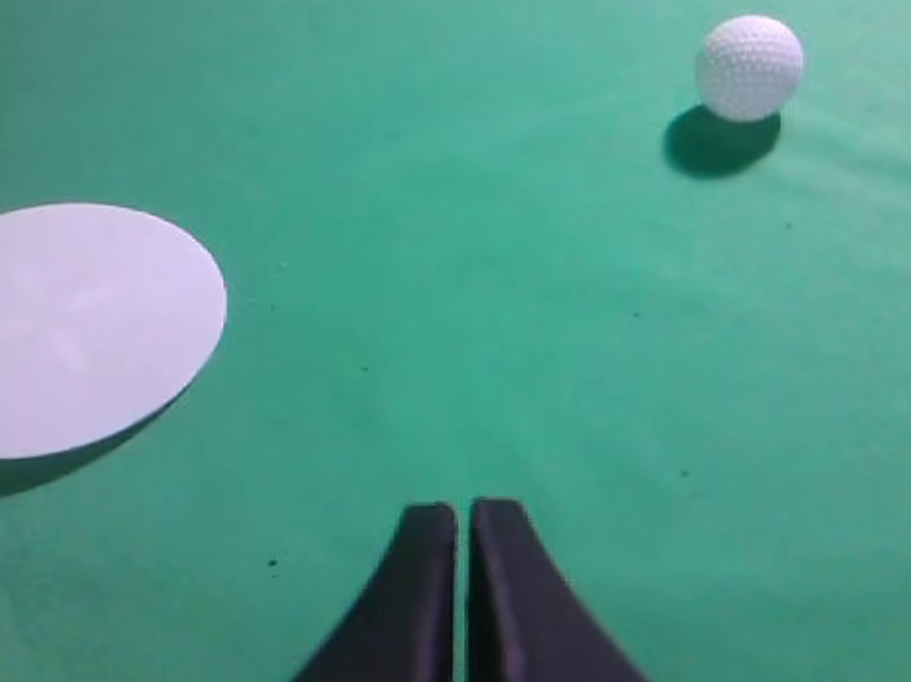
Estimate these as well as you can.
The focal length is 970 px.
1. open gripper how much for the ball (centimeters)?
Approximately 3.8 cm.
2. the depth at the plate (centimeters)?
Approximately 33.1 cm.
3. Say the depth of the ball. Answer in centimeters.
Approximately 35.9 cm.
